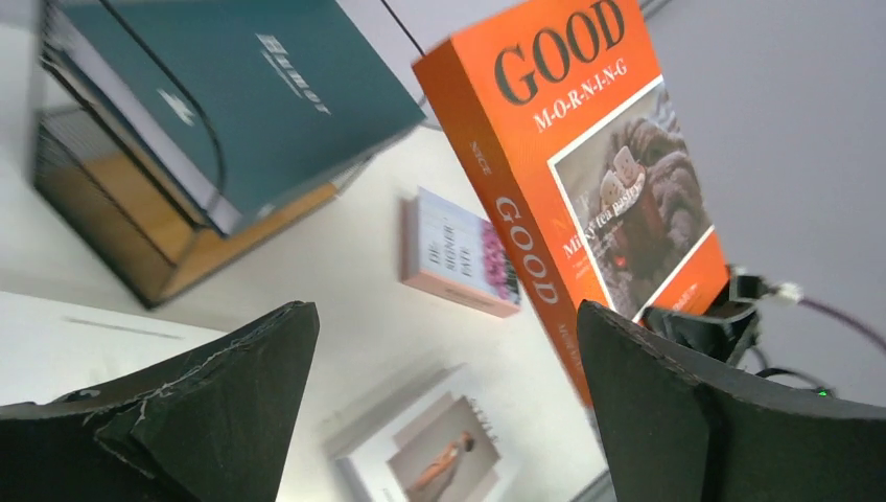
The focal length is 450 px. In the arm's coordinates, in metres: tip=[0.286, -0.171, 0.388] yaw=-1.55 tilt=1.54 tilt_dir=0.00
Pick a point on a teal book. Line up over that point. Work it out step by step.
Teal book: pixel (305, 104)
Where the gripper would land: (155, 482)
Offset right in the image ~ -0.029 m (as if seen from straight overhead; perspective puts the point's pixel right of the landing spot)
Offset up in the image ~ 0.262 m
Image right, in the arm's axes = (cos(yaw), sin(yaw)) = (cos(-1.55), sin(-1.55)) = (0.021, -1.000)
Image up, in the arm's axes = (-sin(yaw), cos(yaw)) = (1.000, 0.021)
Move = offset right * image right + offset up * image up = -0.029 * (0.021, -1.000) + 0.262 * (1.000, 0.021) = (0.261, 0.035) m
Target = tip + move = (0.286, -0.171) + (0.261, 0.035) = (0.547, -0.136) m
Length of the move = sqrt(0.261**2 + 0.035**2) = 0.263 m
Already lined up (within 0.02 m)? 0.263 >= 0.02, so no
